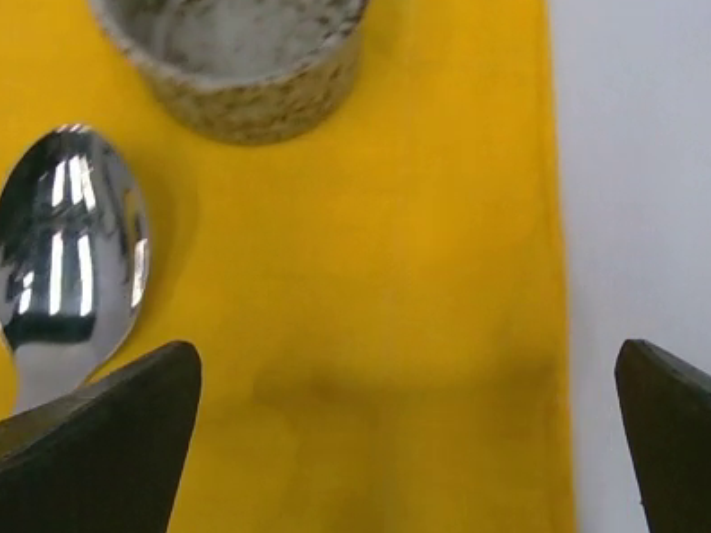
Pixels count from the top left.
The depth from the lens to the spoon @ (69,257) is 17.9 cm.
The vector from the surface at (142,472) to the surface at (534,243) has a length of 12.3 cm.
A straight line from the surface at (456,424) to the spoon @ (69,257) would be 10.6 cm long.
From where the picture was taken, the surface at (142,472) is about 12.3 cm away.
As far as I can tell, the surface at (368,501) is 17.8 cm from the camera.
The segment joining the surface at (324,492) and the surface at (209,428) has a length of 3.3 cm.
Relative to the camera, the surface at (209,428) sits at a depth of 18.3 cm.
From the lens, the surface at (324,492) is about 17.8 cm away.
